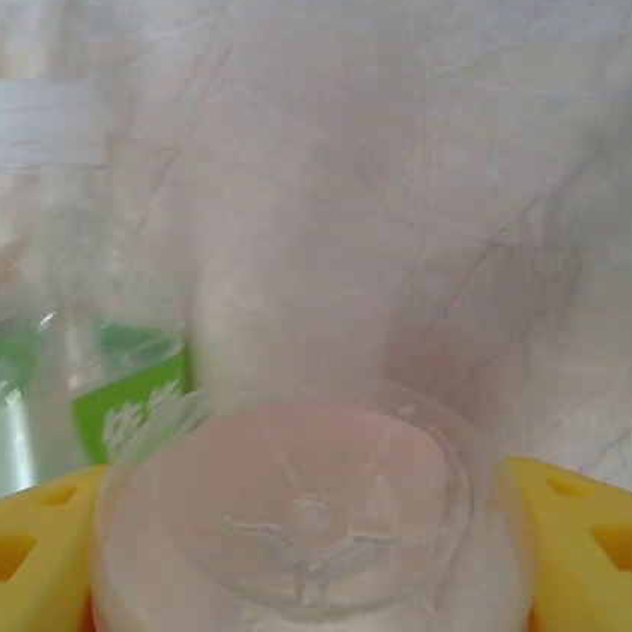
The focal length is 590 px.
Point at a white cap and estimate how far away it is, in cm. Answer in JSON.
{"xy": [6, 124], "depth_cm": 12.9}
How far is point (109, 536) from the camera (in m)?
0.07
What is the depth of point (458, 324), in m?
0.12
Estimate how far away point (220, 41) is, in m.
0.14
